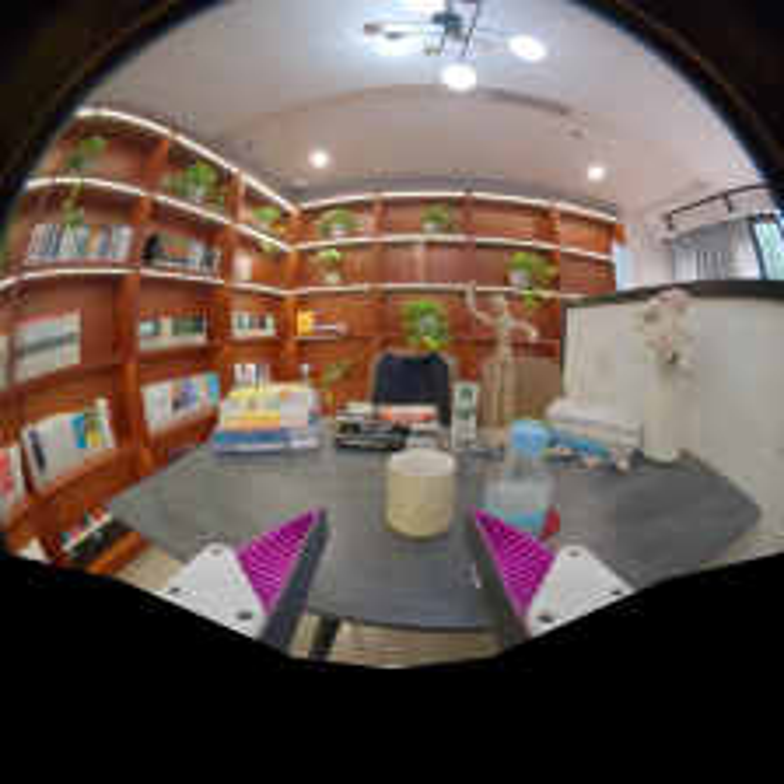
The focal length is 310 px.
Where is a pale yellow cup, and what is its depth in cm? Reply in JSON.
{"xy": [421, 484], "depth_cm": 32.7}
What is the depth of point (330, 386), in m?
2.77
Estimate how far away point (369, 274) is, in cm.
254.7
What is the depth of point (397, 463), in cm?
37.5
